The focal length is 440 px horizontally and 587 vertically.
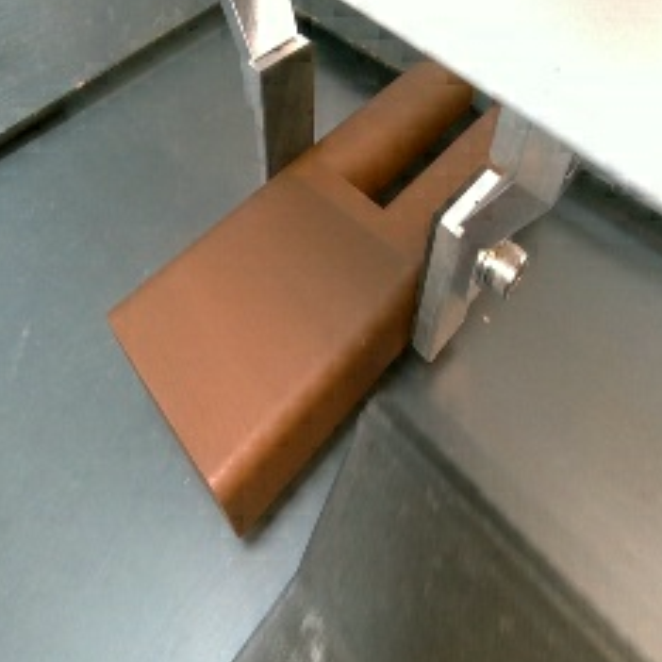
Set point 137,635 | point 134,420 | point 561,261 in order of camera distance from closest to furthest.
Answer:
point 137,635, point 134,420, point 561,261

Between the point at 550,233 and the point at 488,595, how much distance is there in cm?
12.0

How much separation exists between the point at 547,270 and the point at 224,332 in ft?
0.371

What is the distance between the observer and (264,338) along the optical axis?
0.126 meters

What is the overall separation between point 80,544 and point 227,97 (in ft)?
0.547

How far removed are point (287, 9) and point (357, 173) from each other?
4.9cm

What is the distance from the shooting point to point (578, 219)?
0.169 metres

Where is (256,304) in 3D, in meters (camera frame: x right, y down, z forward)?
(-0.022, -0.006, 0.131)

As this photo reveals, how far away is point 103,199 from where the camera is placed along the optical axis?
0.617 feet

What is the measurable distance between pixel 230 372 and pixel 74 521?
0.055 m

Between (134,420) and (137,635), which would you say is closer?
(137,635)

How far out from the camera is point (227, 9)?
14.4cm

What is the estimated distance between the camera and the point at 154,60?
0.237 m

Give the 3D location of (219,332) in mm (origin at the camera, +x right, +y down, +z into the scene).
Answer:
(-32, 0, 127)

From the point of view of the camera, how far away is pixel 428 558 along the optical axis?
0.284 feet

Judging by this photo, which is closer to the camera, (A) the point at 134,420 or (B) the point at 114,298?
(A) the point at 134,420

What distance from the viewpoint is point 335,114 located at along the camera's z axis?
20.9 centimetres

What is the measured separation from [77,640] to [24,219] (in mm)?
138

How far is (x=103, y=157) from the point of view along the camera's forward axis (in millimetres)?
202

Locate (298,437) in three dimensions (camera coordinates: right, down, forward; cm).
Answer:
(-0.9, 2.2, 12.0)

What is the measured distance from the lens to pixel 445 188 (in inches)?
6.01

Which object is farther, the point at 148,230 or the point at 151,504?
the point at 148,230

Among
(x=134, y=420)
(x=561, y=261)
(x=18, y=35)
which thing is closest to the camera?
(x=134, y=420)
